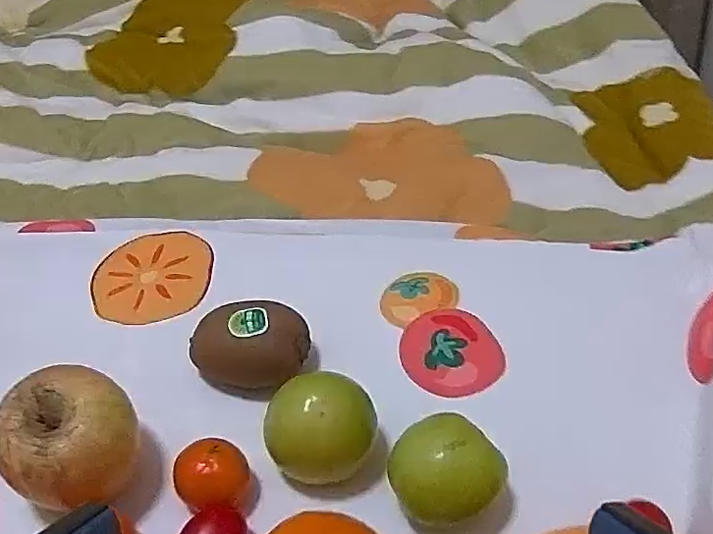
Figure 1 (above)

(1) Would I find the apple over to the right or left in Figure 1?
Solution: left
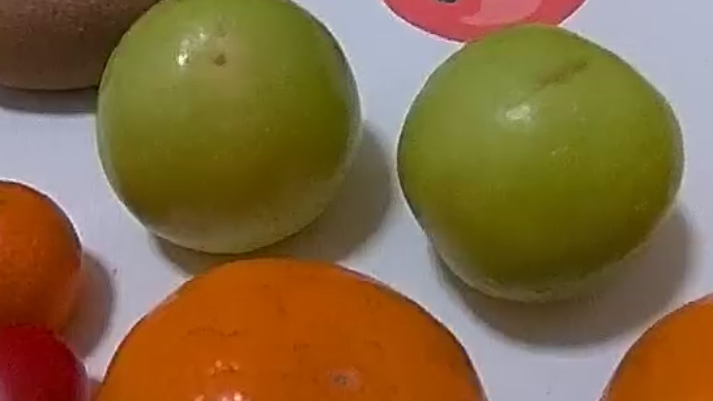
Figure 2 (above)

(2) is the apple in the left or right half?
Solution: right
